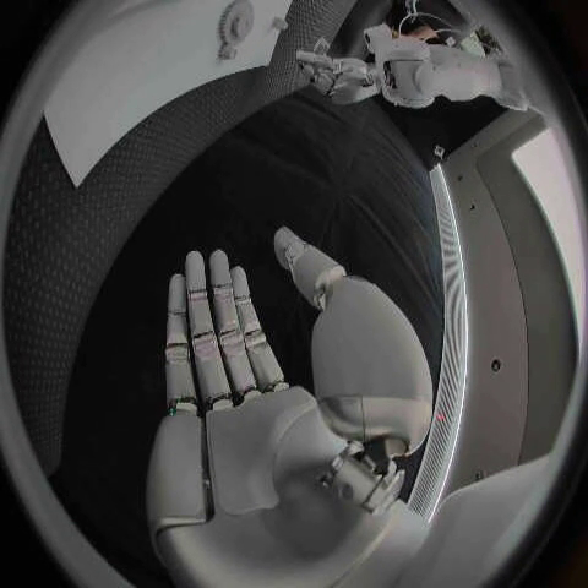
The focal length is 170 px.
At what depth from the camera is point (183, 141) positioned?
0.634 feet

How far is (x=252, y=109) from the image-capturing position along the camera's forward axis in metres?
0.316

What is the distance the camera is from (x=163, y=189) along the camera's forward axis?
216mm

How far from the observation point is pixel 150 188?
182 millimetres

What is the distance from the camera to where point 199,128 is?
207 mm

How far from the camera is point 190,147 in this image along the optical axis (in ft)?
0.721

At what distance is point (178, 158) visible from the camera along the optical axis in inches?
8.19

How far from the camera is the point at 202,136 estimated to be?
9.08 inches

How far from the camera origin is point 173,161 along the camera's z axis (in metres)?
0.200
